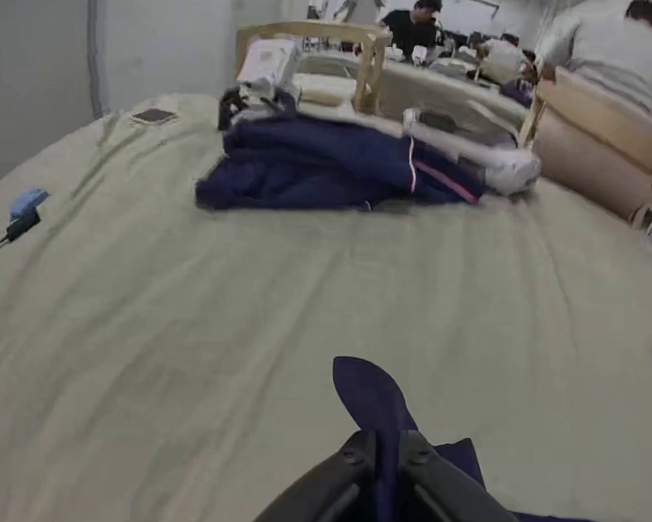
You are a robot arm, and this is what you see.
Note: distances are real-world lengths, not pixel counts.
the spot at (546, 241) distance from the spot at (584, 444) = 33 cm.
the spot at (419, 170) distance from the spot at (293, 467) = 41 cm.
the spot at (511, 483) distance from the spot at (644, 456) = 18 cm.
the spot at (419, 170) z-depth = 45 cm.
